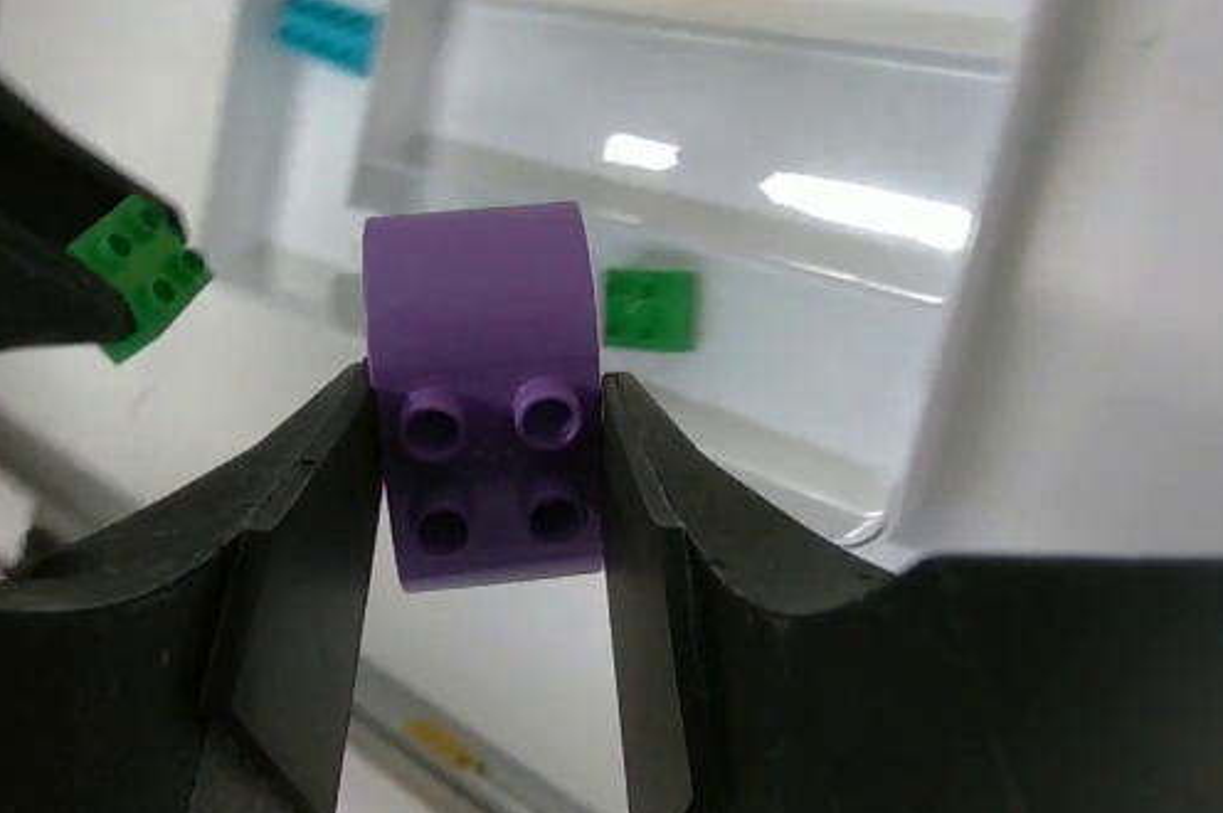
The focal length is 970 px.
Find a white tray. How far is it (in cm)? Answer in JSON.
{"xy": [839, 82], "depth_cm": 34.7}
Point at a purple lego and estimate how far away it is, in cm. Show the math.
Pixel: (484, 346)
Opposite edges: (470, 212), (504, 580)
Apparent size = √((504 − 470)² + (580 − 212)²) = 370 px
Actual size ≈ 5.4 cm
Depth = focal length × actual size ÷ apparent size = 970 × 5.4 ÷ 370 = 14.2 cm
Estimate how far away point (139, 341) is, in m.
0.250
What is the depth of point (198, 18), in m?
0.577
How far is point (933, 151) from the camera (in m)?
0.328
